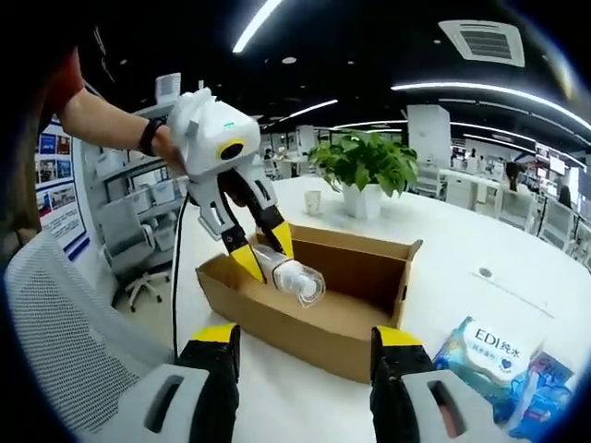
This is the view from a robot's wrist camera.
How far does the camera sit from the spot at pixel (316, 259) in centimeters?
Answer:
approximately 33.6 cm
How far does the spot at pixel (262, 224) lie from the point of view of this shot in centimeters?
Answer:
approximately 20.9 cm
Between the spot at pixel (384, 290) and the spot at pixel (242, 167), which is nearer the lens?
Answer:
the spot at pixel (242, 167)
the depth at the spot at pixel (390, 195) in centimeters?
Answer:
approximately 58.0 cm
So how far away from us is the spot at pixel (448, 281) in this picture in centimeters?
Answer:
approximately 31.6 cm
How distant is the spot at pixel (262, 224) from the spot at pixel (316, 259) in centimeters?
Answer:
approximately 15.2 cm
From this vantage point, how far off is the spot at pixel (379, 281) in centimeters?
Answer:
approximately 28.6 cm
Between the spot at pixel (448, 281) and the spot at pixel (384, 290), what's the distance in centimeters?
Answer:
approximately 17.1 cm
